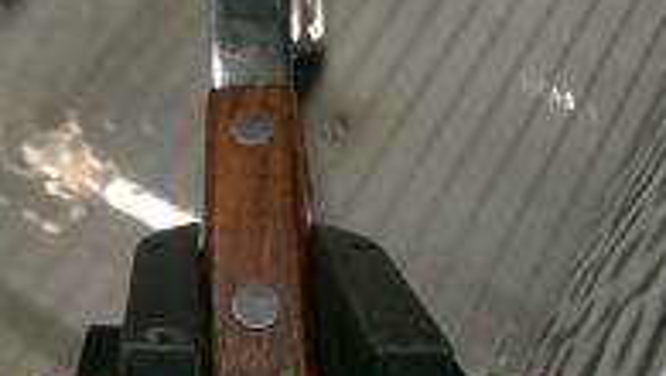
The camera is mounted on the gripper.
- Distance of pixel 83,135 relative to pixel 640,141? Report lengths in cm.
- 16.1 centimeters
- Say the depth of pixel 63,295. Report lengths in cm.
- 19.2 centimeters
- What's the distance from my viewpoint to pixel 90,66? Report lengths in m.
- 0.224 meters
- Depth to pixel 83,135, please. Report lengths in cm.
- 21.4 centimeters
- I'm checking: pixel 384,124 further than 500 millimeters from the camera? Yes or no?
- no
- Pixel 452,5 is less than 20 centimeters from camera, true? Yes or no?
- no
